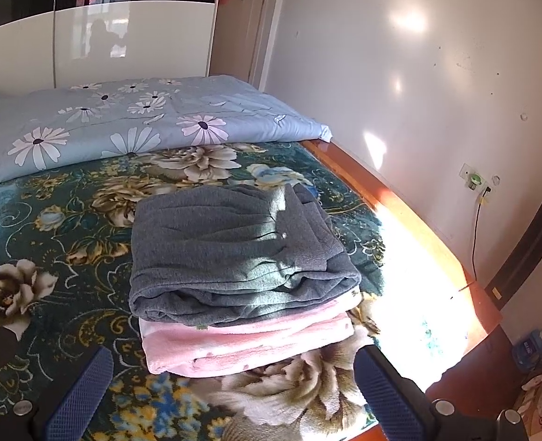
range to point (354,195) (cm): 71.7
